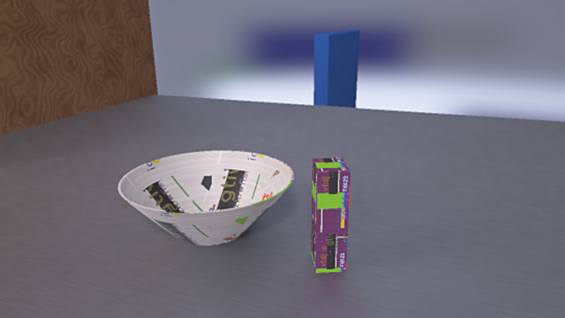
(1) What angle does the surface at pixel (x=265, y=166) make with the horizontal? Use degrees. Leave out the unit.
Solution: 52
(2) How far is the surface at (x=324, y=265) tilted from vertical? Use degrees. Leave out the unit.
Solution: 0
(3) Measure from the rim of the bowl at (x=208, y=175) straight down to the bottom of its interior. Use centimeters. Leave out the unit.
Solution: 5
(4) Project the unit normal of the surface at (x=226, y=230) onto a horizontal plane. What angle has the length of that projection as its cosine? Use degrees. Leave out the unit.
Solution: 41
